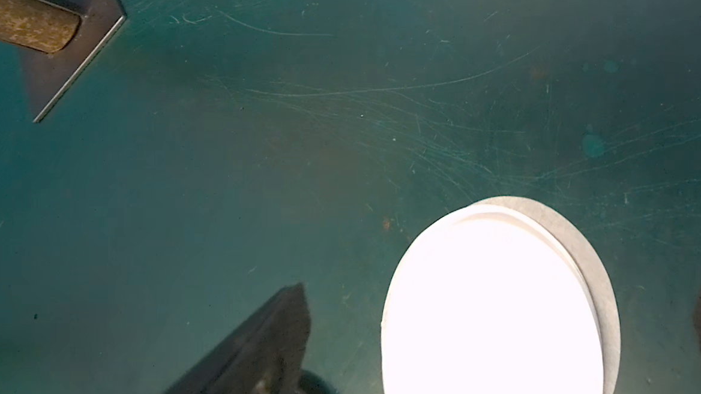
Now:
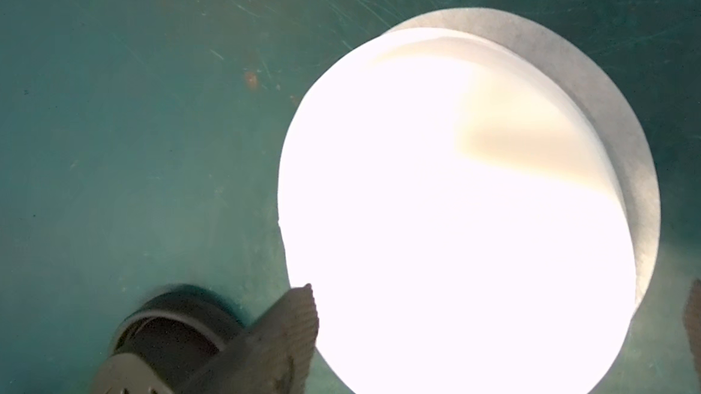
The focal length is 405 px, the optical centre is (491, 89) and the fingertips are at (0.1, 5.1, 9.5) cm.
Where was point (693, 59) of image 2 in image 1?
[635, 239]
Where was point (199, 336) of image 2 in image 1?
out of view
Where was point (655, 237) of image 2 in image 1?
[617, 353]
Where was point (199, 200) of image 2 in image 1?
[331, 303]
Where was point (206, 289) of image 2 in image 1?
[317, 375]
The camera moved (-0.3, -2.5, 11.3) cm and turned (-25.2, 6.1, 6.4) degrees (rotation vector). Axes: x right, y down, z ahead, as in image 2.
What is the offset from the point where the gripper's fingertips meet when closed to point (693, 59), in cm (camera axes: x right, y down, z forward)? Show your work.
Match in image 1: (635, 239)
Lens distortion: small
With the camera's turn undone = (635, 239) rotated by (25.2, -6.1, -6.4) degrees = (586, 40)
Shift in x = 586 - 693 = -107 px
Pixels from centre = 586 - 491 = 95 px
Depth = (focal length * move right - pixels from centre * move ahead) / shift = (405 * (-0.3) - 95 * 11.3) / (-107) = (-121.5 - 1073.5) / (-107) = -1195 / (-107) = 11.2 cm
Right of the camera = (x - centre x) * depth / focal length = (693 - 491) * 11.2 / 405 = 5.6 cm
Down from the camera = (y - centre y) * depth / focal length = (59 - 89) * 11.2 / 405 = -0.8 cm
From the fingertips = (right, down, depth) - fingertips = (5.6, -0.8, 11.2) - (0.1, 5.1, 9.5) = (5.5, -5.9, 1.7) cm
Between the fingers? no
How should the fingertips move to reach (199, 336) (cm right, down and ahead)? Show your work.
Match in image 1: out of view, so can't triangulate
Depth ≈ 16.4 cm
Right of the camera ≈ -11.9 cm
Down from the camera ≈ 9.4 cm
From the fingertips = (right, down, depth) - fingertips = (-11.9, 9.4, 16.4) - (0.1, 5.1, 9.5) = (-12.0, 4.3, 6.9) cm
Between the fingers? no
